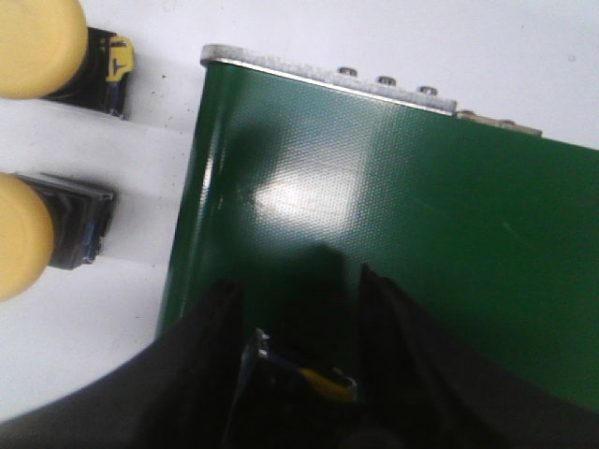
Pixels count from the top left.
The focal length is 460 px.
Before grasping the yellow button at 25,222, what lateral and vertical alignment move is needed?
(A) 8 cm left, then 2 cm up (B) 8 cm right, then 2 cm down (C) 8 cm right, then 2 cm up (D) 8 cm left, then 2 cm down
(A)
